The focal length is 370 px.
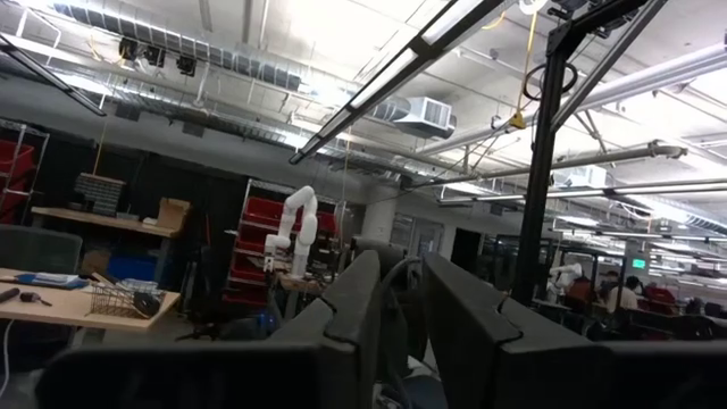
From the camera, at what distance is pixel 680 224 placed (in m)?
4.969

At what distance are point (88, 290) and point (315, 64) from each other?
285.8cm

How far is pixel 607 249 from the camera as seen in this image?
5.227 m

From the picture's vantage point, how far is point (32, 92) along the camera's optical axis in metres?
4.199

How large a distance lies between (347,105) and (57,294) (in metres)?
2.290

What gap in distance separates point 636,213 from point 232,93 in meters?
5.721

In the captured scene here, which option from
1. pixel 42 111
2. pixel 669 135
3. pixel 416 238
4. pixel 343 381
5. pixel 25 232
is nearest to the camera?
pixel 343 381

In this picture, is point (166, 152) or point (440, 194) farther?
point (440, 194)

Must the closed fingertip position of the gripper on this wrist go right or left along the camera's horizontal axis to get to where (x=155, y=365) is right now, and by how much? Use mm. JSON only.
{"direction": "left", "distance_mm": 30}

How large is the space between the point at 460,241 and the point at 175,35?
4.549 metres

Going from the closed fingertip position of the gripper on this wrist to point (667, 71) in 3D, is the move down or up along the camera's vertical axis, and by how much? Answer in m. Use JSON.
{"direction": "up", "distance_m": 0.956}

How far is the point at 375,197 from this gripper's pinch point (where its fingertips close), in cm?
571.6

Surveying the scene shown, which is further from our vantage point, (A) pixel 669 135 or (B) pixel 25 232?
(A) pixel 669 135

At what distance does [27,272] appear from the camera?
1.985m

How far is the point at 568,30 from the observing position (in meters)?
0.771

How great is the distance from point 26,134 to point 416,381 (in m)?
4.436

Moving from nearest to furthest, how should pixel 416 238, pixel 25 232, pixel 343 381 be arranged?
pixel 343 381 → pixel 25 232 → pixel 416 238

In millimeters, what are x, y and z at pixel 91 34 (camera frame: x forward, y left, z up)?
(3734, 2817, 1776)

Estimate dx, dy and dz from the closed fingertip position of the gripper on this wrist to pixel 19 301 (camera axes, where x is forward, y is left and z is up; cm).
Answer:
(148.0, 151.9, -39.1)

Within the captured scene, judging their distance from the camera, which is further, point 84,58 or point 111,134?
point 111,134

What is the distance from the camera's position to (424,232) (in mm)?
5746

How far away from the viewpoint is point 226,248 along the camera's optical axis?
4181 mm

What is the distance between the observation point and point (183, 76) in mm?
4215

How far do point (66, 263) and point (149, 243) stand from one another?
202.8 cm

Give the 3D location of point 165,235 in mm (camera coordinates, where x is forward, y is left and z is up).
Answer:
(3967, 2175, -304)

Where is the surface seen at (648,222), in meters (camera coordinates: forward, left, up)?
(5.091, -3.947, -0.201)

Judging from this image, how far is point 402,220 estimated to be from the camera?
18.985ft
